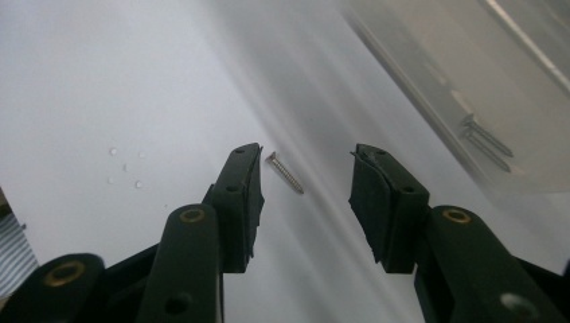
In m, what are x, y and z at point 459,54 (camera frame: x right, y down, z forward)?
(0.092, -0.056, 0.153)

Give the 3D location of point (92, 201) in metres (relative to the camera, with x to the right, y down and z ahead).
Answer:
(-0.094, 0.019, 0.142)

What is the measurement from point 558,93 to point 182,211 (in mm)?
187

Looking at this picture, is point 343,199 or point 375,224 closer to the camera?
point 375,224

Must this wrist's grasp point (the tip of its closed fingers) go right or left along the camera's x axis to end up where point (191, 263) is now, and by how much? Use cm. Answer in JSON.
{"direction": "left", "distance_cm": 2.7}

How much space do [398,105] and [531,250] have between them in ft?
0.30

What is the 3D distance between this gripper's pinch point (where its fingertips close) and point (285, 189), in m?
0.03

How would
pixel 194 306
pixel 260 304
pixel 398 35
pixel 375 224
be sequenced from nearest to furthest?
pixel 194 306 → pixel 375 224 → pixel 260 304 → pixel 398 35

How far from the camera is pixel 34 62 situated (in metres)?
0.16

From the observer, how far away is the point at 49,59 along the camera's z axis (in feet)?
0.51

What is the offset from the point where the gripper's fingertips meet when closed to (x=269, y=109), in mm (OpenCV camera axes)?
(-16, -33, 37)

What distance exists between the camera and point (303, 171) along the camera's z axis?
143 mm

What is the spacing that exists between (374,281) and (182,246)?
0.335 feet

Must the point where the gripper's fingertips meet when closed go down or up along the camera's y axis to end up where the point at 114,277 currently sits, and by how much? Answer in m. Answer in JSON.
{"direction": "down", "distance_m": 0.018}

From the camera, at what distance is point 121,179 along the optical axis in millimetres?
144

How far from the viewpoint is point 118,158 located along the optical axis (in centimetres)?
14.6

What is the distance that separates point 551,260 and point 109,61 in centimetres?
23.9

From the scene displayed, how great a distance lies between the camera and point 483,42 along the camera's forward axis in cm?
15.4

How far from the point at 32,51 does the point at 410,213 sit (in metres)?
0.20

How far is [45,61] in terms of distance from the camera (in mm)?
156

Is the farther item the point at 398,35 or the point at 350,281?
the point at 398,35

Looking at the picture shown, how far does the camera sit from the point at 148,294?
0.05 m

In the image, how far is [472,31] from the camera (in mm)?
156

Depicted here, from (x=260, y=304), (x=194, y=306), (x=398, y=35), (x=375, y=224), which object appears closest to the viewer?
(x=194, y=306)

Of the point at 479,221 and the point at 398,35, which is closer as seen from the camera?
the point at 479,221

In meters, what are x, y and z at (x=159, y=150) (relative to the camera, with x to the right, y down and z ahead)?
(-0.063, -0.006, 0.146)

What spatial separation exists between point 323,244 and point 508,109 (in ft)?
0.38
